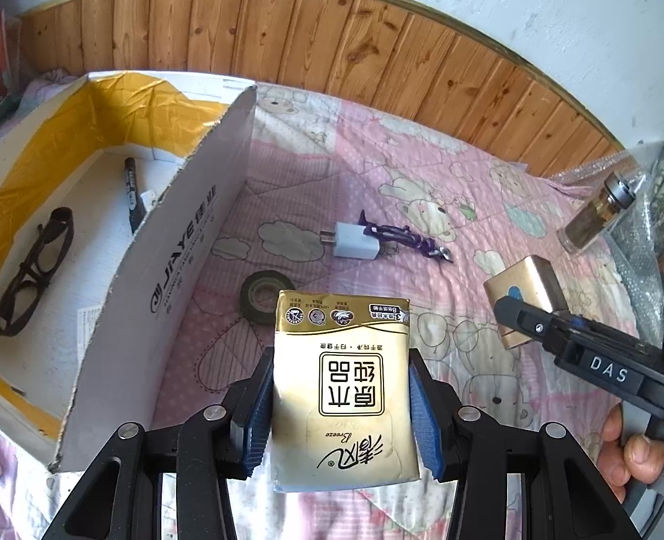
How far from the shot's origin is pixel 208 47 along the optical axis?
40.3 cm

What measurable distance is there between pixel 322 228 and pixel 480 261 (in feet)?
0.673

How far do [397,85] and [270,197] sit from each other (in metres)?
0.353

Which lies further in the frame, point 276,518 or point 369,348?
point 276,518

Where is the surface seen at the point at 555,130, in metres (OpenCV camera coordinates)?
(0.496, -0.315, 0.486)

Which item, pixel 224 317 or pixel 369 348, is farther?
pixel 224 317

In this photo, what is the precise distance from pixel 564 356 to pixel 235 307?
231 millimetres

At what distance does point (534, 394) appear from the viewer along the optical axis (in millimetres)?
259

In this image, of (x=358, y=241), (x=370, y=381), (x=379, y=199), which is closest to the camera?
(x=370, y=381)

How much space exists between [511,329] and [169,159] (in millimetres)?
381

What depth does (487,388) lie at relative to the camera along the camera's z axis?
25.3cm

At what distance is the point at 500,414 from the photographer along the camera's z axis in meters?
0.240

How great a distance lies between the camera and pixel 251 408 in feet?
0.258

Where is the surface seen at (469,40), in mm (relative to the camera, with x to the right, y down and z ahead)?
(234, -401, 375)

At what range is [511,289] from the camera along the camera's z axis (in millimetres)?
175

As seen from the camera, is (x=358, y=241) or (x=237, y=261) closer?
(x=237, y=261)

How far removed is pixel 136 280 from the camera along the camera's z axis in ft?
0.405

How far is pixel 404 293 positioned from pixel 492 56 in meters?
0.475

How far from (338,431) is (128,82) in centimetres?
35.7

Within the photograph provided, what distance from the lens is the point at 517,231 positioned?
42.1 cm

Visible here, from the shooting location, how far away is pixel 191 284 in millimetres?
219

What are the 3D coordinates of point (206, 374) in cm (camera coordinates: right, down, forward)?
(-9.5, 7.8, 20.4)

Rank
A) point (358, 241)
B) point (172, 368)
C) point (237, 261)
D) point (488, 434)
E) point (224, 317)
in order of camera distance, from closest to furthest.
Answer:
1. point (488, 434)
2. point (172, 368)
3. point (224, 317)
4. point (237, 261)
5. point (358, 241)
